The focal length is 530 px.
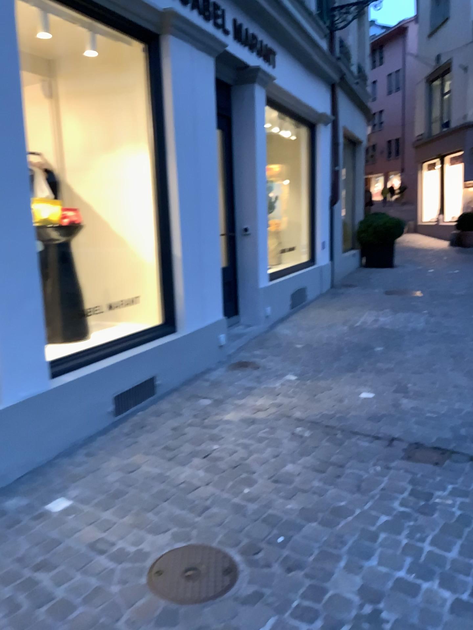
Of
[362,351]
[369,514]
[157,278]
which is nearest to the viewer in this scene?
[369,514]

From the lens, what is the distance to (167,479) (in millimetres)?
2607

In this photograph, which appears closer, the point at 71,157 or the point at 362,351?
the point at 71,157

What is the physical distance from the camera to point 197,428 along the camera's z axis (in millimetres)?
3195

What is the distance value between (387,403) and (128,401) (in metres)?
1.72

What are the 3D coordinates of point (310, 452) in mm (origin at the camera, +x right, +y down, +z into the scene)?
(404, 782, 2850)

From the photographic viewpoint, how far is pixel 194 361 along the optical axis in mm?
4172

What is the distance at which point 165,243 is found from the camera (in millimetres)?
4062

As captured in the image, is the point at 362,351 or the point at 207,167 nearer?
the point at 207,167

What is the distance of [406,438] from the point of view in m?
2.99

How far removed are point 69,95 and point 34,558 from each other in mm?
3463

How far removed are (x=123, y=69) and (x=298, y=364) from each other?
2684mm

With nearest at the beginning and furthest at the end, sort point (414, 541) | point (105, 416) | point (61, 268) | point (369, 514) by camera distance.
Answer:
1. point (414, 541)
2. point (369, 514)
3. point (105, 416)
4. point (61, 268)

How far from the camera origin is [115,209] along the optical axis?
13.8 feet

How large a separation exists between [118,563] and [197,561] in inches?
11.7

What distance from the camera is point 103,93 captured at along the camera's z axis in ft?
13.4

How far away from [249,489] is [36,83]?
364 centimetres

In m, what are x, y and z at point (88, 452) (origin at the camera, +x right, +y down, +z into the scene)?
(-0.81, 0.79, 2.90)

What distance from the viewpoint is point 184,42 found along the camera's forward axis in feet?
13.0

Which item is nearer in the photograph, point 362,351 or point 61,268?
point 61,268

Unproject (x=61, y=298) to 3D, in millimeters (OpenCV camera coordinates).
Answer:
(-1182, -70, 3590)

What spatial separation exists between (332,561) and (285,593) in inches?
9.8

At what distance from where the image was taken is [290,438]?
3.03m
